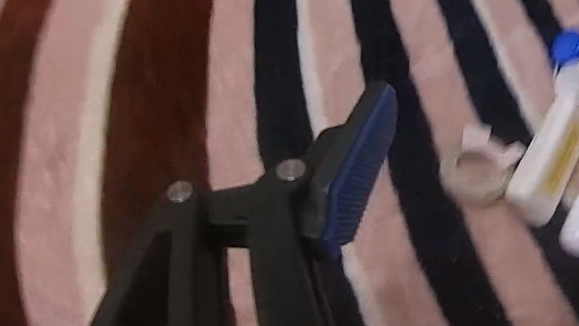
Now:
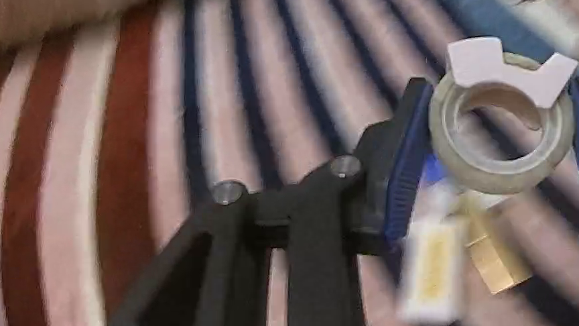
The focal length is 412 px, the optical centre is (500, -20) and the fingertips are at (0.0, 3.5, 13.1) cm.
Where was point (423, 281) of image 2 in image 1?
[547, 160]
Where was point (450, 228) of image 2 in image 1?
out of view
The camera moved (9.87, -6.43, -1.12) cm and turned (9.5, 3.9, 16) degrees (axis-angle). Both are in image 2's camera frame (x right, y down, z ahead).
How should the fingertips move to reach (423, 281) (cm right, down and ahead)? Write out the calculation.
Same point in image 1: (547, 160)
Lens distortion: too large to triangulate
Estimated depth ≈ 21.6 cm
Right of the camera ≈ -5.1 cm
Down from the camera ≈ 20.0 cm
Offset = (right, down, depth) − fingertips = (-5.1, 20.0, 21.6) − (0.0, 3.5, 13.1) = (-5.1, 16.5, 8.5) cm
Between the fingers? no
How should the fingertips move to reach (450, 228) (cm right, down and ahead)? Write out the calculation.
Same point in image 1: out of view, so can't triangulate
Estimated depth ≈ 25.8 cm
Right of the camera ≈ -3.6 cm
Down from the camera ≈ 17.9 cm
Offset = (right, down, depth) − fingertips = (-3.6, 17.9, 25.8) − (0.0, 3.5, 13.1) = (-3.6, 14.4, 12.7) cm
Between the fingers? no
